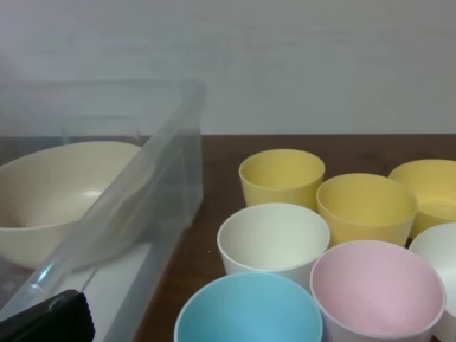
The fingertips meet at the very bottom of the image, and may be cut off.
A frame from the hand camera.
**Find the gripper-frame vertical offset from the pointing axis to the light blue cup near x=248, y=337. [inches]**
4.8 down

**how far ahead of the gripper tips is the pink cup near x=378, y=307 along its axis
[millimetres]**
134

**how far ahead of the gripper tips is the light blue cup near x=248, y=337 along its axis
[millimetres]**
115

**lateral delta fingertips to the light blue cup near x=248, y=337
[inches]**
0.6 left

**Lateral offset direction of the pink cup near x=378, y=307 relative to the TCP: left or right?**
right

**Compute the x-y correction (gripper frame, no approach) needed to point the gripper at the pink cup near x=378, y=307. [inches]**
2.9 right, then 4.5 down

